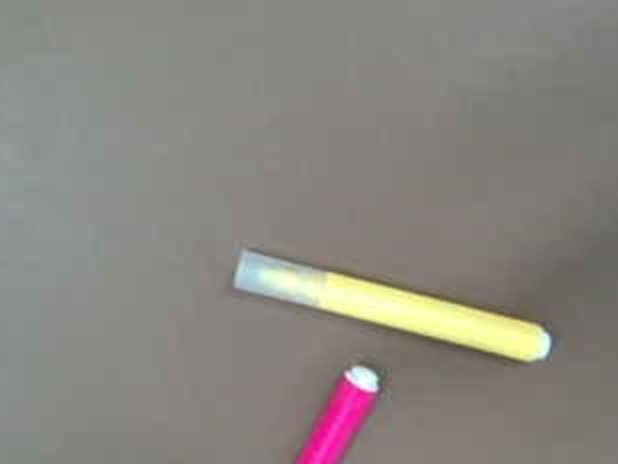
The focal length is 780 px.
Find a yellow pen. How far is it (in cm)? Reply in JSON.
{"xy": [381, 305], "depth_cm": 31.9}
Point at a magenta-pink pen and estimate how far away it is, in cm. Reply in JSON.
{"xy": [353, 397], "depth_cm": 32.7}
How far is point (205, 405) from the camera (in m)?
0.331
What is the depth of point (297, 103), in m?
0.303
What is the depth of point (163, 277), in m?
0.316
